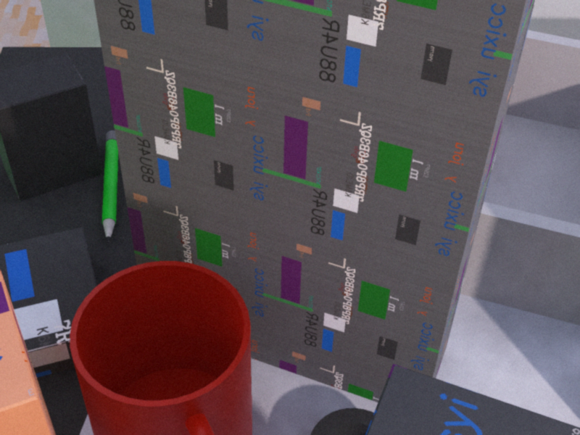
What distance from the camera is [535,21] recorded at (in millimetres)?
941

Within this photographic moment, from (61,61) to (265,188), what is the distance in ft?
0.80

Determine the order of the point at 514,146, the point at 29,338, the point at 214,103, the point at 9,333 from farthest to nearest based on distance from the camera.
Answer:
the point at 514,146
the point at 29,338
the point at 214,103
the point at 9,333

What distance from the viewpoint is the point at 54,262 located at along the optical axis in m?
0.54

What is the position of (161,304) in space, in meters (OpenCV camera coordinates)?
(-0.069, 0.047, 0.472)

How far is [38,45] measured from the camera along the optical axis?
7.548 feet

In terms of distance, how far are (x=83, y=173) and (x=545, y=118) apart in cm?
35.4

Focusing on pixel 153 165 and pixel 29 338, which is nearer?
pixel 153 165

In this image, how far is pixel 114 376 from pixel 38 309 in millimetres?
67

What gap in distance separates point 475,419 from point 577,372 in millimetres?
289

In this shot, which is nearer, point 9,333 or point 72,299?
point 9,333

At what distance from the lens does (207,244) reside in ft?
1.53

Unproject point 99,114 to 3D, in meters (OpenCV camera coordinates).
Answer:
(-0.149, -0.081, 0.684)

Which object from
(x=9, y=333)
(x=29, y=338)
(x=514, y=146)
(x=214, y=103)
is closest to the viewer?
(x=9, y=333)

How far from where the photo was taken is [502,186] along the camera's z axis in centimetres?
63.2

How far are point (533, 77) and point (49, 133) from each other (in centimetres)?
35.6

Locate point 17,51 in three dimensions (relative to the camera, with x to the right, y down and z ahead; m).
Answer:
(-0.231, -0.141, 0.739)

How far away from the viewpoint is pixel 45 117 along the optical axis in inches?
22.78

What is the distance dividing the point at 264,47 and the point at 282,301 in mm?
163

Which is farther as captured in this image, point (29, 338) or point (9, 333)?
point (29, 338)

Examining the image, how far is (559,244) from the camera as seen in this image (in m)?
0.51

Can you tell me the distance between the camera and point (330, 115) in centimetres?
37.2

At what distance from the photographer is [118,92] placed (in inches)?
16.25
